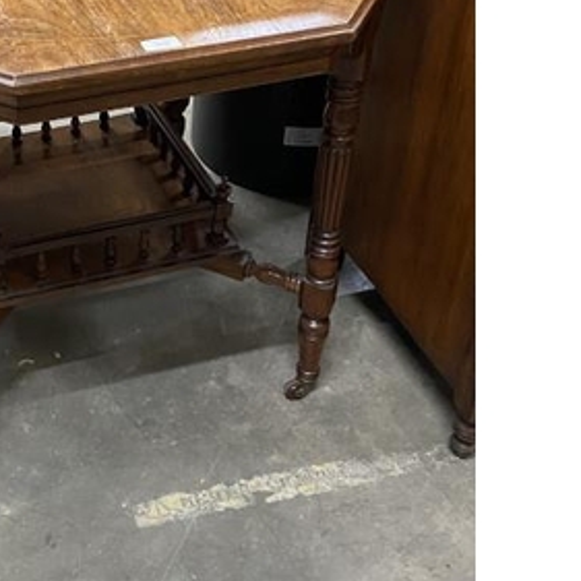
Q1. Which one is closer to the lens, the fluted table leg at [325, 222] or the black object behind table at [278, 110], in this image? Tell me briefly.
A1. the fluted table leg

